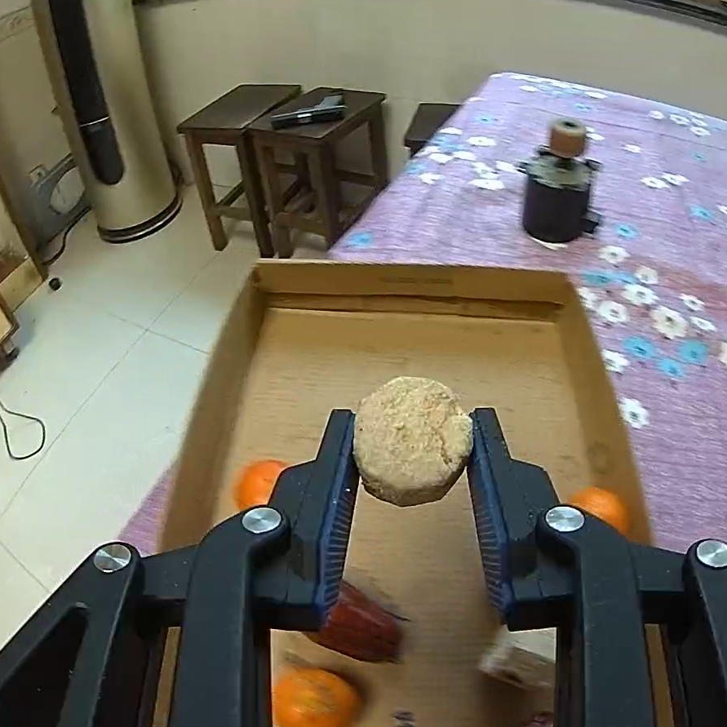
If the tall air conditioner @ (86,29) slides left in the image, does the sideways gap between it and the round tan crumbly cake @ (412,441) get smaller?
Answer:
no
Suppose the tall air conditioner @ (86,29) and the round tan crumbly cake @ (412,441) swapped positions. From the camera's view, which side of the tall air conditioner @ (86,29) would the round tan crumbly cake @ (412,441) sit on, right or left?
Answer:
left
